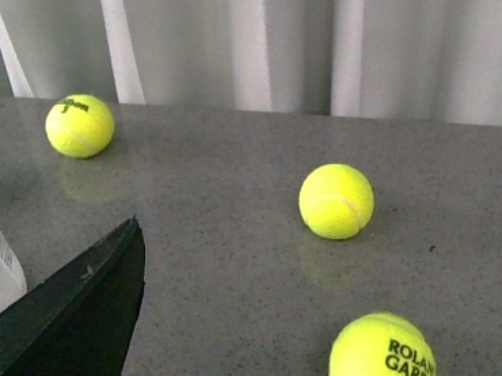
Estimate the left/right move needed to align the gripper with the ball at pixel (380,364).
2.9 cm right
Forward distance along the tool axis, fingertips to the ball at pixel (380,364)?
Roughly 12.6 cm
